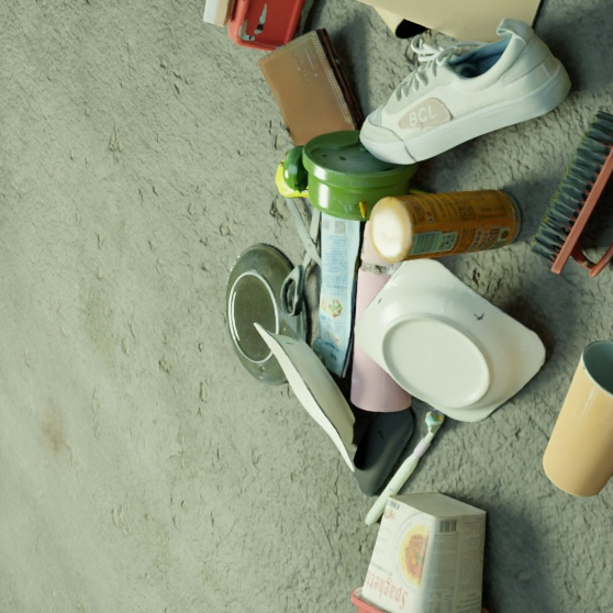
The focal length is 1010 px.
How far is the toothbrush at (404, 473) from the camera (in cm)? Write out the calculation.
Edge pixels: (439, 411), (372, 524)
Real size parallel to the image plane ≈ 14.2 cm
Size in pixels = √((439 − 372)² + (524 − 411)²) = 131 px
Distance from the camera = focal length × real size / size in pixels = 1010 × 14.2 / 131 = 109.5 cm
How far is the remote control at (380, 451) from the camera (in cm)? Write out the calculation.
Edge pixels: (393, 411), (371, 496)
Real size parallel to the image plane ≈ 9.6 cm
Size in pixels = √((393 − 371)² + (496 − 411)²) = 88 px
Distance from the camera = focal length × real size / size in pixels = 1010 × 9.6 / 88 = 110.2 cm
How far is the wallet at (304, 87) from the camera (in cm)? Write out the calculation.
Edge pixels: (311, 31), (354, 129)
Real size parallel to the image plane ≈ 12.0 cm
Size in pixels = √((354 − 311)² + (129 − 31)²) = 107 px
Distance from the camera = focal length × real size / size in pixels = 1010 × 12.0 / 107 = 113.3 cm
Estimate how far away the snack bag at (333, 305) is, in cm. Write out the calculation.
Edge pixels: (341, 218), (332, 373)
Real size parallel to the image plane ≈ 16.9 cm
Size in pixels = √((341 − 332)² + (373 − 218)²) = 155 px
Distance from the camera = focal length × real size / size in pixels = 1010 × 16.9 / 155 = 110.1 cm
